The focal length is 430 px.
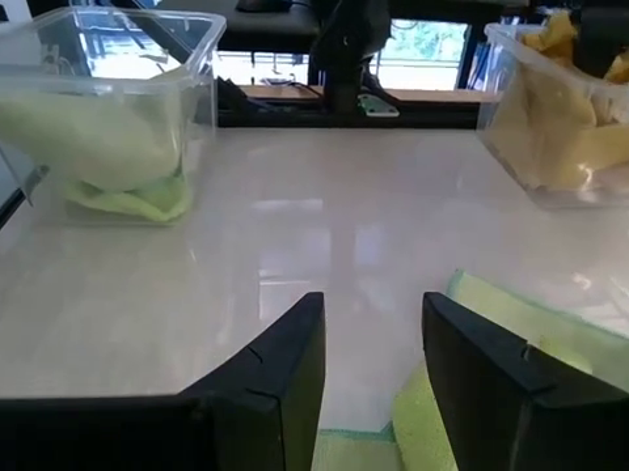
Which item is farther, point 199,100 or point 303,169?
point 303,169

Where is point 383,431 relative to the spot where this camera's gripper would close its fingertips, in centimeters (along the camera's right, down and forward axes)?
(2.8, 10.5, 15.9)

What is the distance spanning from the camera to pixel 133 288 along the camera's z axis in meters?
0.363

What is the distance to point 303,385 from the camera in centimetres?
7.2

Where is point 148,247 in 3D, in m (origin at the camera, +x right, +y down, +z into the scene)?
(-0.153, 0.012, 0.405)

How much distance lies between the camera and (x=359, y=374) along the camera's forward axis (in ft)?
0.999

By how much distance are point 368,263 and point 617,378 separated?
210 millimetres

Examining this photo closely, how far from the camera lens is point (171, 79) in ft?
1.152

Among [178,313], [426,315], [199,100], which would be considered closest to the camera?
[426,315]

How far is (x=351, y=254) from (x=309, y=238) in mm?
46

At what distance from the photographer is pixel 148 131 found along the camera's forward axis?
0.371m

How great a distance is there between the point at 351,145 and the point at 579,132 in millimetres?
277

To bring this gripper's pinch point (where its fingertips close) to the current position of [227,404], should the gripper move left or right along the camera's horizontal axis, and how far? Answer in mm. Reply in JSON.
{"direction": "left", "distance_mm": 24}

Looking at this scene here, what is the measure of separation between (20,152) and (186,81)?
15.7 cm

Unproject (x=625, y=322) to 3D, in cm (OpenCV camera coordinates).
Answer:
(26.8, 7.5, 35.2)

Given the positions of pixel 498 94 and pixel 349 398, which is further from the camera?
pixel 498 94

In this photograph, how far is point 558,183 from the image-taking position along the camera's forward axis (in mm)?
475

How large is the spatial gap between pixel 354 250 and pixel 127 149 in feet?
0.724

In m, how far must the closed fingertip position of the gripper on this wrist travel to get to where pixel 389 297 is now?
0.265

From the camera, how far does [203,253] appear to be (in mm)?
403

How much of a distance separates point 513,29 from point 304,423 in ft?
1.967

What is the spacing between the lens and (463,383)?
79 mm

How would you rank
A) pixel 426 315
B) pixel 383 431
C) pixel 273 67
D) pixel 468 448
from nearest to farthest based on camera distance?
1. pixel 468 448
2. pixel 426 315
3. pixel 383 431
4. pixel 273 67

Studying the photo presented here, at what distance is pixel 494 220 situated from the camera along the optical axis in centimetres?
46.4

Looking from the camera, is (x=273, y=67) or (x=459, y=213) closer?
(x=459, y=213)

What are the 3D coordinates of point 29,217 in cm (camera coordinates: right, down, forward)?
(-28.0, -1.7, 43.3)

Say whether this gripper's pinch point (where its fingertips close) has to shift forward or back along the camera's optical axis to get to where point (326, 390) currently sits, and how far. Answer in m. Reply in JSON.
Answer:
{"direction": "forward", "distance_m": 0.185}
